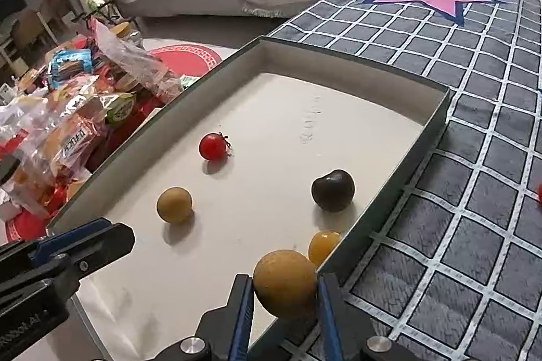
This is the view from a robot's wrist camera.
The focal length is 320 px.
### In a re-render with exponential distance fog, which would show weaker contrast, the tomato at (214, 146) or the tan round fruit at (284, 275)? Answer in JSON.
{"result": "the tomato"}

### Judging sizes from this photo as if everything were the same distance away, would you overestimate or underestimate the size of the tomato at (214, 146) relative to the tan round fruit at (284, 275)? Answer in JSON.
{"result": "underestimate"}

